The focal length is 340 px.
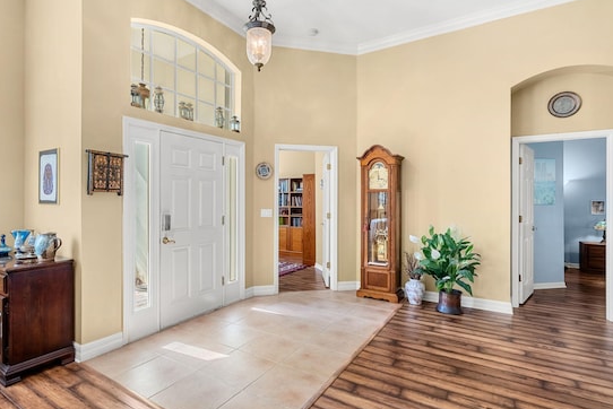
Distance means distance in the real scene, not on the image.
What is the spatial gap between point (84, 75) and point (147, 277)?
1.92m

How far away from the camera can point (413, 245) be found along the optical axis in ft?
15.8

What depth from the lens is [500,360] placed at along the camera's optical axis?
2.99 meters

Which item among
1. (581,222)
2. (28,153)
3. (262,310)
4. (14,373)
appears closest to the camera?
(14,373)

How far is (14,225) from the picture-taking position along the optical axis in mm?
3196

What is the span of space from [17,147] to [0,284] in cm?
153

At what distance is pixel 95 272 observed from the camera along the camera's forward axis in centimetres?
282

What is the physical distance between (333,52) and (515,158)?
9.35 ft

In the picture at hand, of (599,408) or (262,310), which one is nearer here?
(599,408)

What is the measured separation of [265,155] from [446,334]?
308 centimetres

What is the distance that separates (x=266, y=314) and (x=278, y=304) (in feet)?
1.37

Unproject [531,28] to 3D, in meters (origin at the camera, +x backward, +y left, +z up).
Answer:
(-4.14, -2.59, 2.04)

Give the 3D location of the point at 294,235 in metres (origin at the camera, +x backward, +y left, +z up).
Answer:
(-7.92, 0.30, -0.73)

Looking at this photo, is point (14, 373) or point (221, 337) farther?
point (221, 337)

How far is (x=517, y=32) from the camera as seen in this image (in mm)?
4199

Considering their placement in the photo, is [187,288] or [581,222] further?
[581,222]

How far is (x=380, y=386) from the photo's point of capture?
2.50m

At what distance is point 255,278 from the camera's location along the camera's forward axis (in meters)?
4.76

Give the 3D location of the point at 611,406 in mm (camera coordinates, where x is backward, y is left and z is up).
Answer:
(-2370, -1987, -1324)

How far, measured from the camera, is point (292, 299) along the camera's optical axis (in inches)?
182

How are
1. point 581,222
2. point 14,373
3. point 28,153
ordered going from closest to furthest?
1. point 14,373
2. point 28,153
3. point 581,222

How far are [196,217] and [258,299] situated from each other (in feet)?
4.88

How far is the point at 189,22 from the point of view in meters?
3.73
